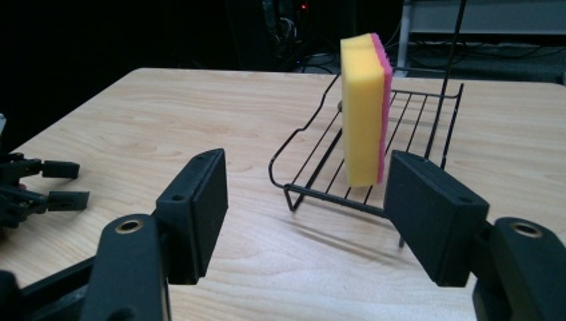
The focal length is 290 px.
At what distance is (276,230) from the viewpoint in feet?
0.932

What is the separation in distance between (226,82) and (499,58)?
1694mm

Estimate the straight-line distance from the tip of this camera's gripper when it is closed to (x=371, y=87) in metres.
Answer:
0.110

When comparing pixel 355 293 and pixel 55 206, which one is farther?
pixel 55 206

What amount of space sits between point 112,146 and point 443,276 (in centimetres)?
50.1

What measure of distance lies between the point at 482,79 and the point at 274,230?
163.4 centimetres

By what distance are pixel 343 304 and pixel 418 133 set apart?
0.220 m

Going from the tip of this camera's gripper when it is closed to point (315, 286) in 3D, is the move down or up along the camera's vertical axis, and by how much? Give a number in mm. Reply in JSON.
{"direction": "down", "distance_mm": 97}

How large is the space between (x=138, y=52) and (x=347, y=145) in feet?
4.870

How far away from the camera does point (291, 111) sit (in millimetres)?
431

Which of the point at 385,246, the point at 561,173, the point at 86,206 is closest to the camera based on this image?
the point at 385,246

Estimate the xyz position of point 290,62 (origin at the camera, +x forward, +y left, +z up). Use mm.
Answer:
(1802, -49, 609)

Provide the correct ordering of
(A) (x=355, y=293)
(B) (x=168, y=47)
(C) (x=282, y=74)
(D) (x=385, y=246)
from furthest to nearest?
(B) (x=168, y=47), (C) (x=282, y=74), (D) (x=385, y=246), (A) (x=355, y=293)

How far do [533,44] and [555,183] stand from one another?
181.7cm

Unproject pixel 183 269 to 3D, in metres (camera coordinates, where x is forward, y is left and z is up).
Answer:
(0.071, 0.024, -0.027)

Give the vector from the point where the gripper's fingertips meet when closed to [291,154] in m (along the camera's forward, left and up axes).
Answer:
(0.249, -0.003, 0.014)

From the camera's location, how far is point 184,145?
0.422 m

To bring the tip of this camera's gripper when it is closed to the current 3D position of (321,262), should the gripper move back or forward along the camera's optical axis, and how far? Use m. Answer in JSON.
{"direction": "forward", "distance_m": 0.139}

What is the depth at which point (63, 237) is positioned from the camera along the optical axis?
1.100 ft

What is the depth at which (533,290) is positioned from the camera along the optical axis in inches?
1.88

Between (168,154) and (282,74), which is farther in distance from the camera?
(282,74)

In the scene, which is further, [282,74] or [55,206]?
[282,74]

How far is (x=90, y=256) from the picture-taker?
30.8 centimetres

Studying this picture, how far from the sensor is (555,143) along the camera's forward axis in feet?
0.973

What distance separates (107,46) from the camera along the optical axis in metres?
1.262

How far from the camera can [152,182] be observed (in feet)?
1.235

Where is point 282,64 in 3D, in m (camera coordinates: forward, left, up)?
(1.775, 0.001, 0.583)
